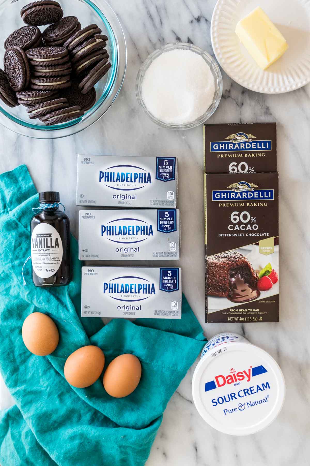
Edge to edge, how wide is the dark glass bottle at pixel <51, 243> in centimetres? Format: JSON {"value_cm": 4.6}
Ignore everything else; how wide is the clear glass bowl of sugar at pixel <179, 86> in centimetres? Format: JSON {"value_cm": 10.4}
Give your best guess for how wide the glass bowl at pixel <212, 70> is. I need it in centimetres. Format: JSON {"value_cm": 10.5}
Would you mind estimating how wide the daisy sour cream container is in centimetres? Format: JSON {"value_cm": 12.0}
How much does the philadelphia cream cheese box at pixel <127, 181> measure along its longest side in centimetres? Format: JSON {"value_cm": 12.0}
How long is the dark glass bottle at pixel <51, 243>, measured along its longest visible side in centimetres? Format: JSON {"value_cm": 11.4}
